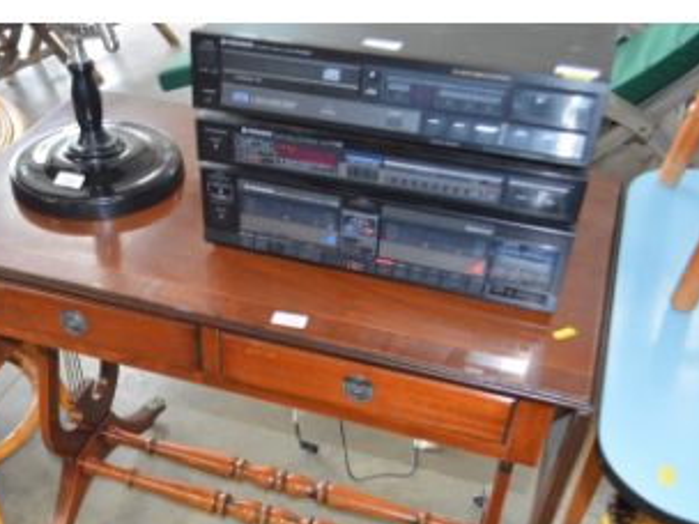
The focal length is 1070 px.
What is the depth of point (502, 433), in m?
1.238
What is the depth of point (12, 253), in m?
1.326
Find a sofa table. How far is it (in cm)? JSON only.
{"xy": [263, 359], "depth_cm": 129.4}
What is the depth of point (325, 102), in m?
1.175
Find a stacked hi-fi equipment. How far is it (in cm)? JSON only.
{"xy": [403, 145], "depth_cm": 118.6}
